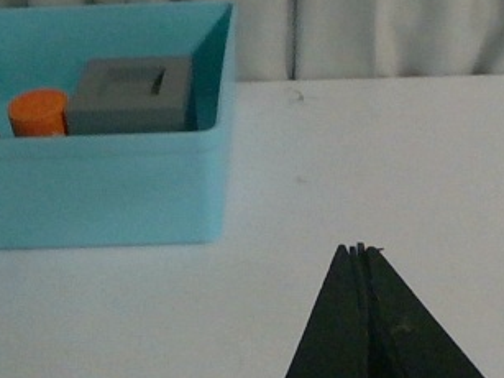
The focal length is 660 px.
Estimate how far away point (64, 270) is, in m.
0.470
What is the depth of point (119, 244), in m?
0.487
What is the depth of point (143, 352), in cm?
40.8
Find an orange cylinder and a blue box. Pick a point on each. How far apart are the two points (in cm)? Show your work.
Orange cylinder: pixel (35, 112), depth ≈ 49.5 cm
Blue box: pixel (151, 188), depth ≈ 45.3 cm
Offset in the image plane ≈ 11.0 cm
Depth offset = 49.5 − 45.3 = 4.2 cm
Distance = √(offset in the image plane² + depth offset²) = √(11.0² + 4.2²) = 11.8 cm
